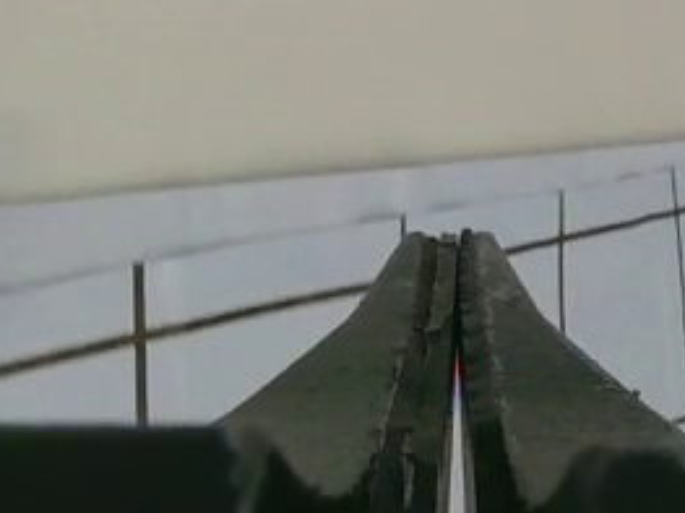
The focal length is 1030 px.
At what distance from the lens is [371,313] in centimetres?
10.9

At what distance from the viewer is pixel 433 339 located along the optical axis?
10.1 centimetres

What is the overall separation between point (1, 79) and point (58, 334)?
53mm

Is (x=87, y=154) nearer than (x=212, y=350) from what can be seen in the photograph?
Yes

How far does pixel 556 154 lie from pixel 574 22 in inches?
2.00

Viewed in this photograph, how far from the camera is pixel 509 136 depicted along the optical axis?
0.328 meters

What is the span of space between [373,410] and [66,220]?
0.495ft

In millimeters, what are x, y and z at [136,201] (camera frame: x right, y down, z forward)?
(-45, -13, 232)

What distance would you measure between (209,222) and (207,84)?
33 millimetres

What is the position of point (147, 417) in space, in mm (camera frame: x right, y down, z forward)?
(-42, 34, 234)

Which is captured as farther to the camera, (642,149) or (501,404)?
(642,149)

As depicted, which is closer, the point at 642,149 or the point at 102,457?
the point at 102,457

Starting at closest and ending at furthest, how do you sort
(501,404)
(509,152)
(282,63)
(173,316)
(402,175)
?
(501,404) < (173,316) < (282,63) < (402,175) < (509,152)

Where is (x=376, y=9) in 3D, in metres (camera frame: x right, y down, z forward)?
(0.010, -0.070, 0.284)

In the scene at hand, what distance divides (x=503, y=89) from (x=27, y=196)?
0.165m

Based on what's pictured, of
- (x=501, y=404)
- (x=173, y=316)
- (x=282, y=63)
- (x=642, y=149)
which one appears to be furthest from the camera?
(x=642, y=149)

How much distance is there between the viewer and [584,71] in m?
0.359

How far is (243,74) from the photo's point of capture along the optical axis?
25.2 cm

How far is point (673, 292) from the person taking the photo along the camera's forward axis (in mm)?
402

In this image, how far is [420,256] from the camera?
130mm

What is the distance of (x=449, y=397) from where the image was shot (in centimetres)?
9.1

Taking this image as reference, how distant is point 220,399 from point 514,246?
0.119 metres

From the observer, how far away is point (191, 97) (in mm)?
242
